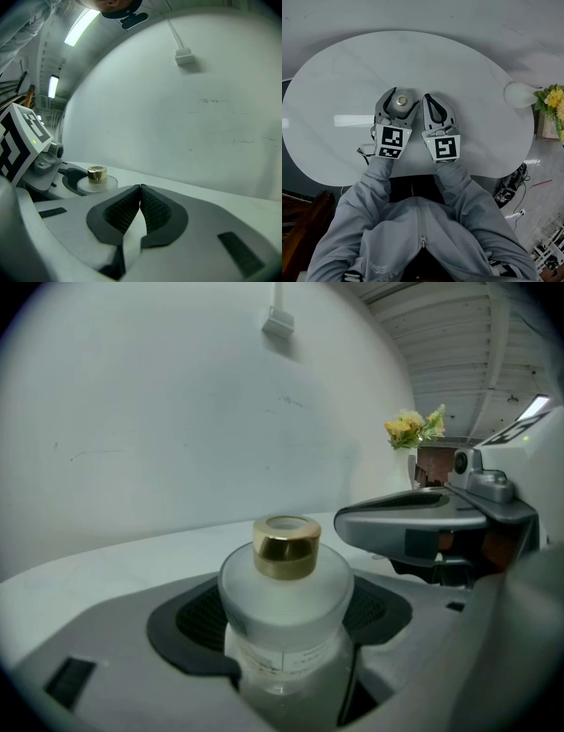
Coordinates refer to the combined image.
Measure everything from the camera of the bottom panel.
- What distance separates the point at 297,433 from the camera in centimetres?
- Roughly 35.3 centimeters.
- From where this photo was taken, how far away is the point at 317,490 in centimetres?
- Maybe 43.2 centimeters.
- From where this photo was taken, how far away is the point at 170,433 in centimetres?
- Its depth is about 20.9 centimeters.
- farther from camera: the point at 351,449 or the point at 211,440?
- The point at 351,449 lies farther out.
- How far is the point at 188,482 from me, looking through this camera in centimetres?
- About 24.7 centimeters.
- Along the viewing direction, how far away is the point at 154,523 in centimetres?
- It's 22.2 centimeters away.
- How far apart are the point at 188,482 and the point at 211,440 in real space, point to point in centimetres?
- Roughly 9.5 centimeters.
